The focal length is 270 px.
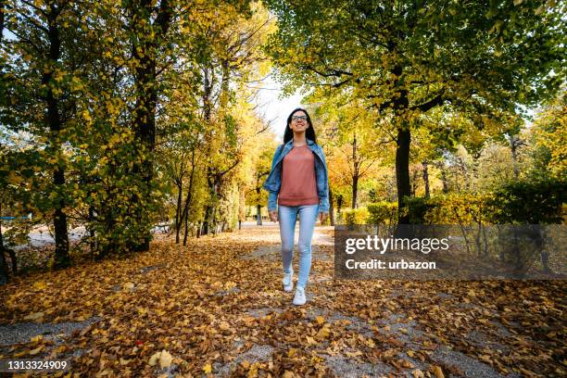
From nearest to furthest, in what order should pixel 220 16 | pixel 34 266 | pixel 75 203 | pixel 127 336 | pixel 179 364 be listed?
pixel 179 364
pixel 127 336
pixel 75 203
pixel 34 266
pixel 220 16

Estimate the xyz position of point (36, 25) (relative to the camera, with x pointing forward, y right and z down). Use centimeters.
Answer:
(523, -482, -319)

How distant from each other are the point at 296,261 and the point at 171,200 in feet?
22.8

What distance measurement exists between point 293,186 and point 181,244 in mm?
7913

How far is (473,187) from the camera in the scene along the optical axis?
28.5 metres

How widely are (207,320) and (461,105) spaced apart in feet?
26.9

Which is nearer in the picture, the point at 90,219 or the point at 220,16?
the point at 90,219

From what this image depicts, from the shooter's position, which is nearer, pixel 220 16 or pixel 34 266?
pixel 34 266

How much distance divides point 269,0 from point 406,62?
15.5 ft

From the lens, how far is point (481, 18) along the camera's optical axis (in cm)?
533

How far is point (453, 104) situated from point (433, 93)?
72 centimetres

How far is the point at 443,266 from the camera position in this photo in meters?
5.62

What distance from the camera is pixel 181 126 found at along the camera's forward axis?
6938mm

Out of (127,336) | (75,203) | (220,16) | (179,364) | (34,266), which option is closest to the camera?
(179,364)

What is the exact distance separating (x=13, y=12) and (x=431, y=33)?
7.95 m

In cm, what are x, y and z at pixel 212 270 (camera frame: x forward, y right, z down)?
(539, -143, 163)

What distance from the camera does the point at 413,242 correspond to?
798cm

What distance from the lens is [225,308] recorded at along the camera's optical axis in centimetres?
327

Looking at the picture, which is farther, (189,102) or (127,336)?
(189,102)

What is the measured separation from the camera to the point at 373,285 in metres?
4.39

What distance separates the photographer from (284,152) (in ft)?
11.5

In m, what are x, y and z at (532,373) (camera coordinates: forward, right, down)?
(2.02, 1.88, 1.39)

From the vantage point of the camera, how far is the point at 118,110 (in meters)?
5.50
